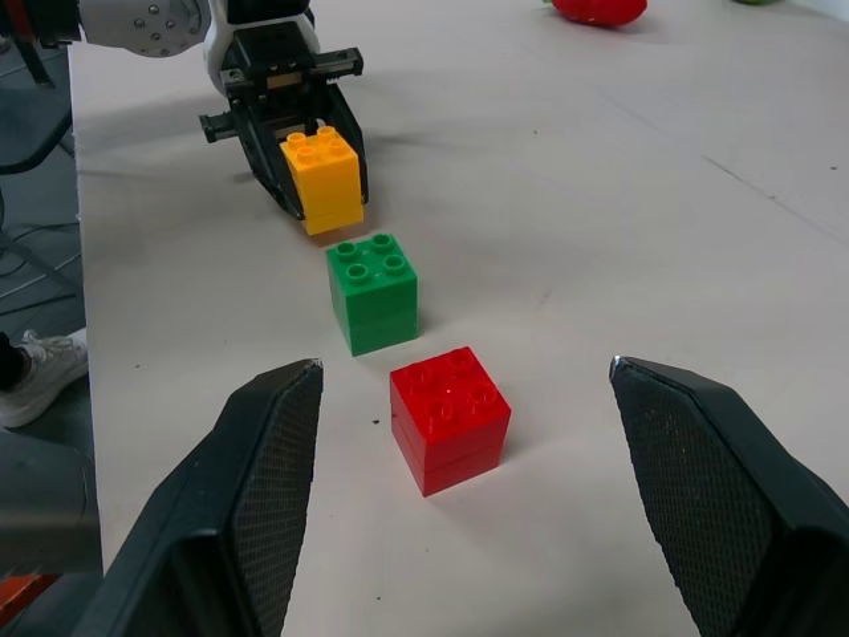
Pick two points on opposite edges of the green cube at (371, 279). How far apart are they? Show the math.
Real size: about 4.6 cm
Edge pixels: (362, 242), (388, 345)
Size in the image = sqrt((388 - 362)^2 + (345 - 242)^2) = 106 px
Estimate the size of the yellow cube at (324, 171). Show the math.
Real size: about 4.6 cm
Edge pixels: (314, 135), (341, 226)
Size in the image = sqrt((341 - 314)^2 + (226 - 135)^2) = 95 px
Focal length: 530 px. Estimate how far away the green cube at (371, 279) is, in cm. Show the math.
Distance = focal length * real size / size in the image = 530 * 4.6 / 106 = 23.0 cm
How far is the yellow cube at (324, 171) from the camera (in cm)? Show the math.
Distance = focal length * real size / size in the image = 530 * 4.6 / 95 = 25.7 cm
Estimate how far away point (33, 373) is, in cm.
109.0
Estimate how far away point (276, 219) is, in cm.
30.4
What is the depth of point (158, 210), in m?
0.31
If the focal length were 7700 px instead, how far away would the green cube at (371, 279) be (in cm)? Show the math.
Distance = focal length * real size / size in the image = 7700 * 4.6 / 106 = 334.2 cm
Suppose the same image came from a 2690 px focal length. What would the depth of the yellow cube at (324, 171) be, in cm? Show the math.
Distance = focal length * real size / size in the image = 2690 * 4.6 / 95 = 130.3 cm
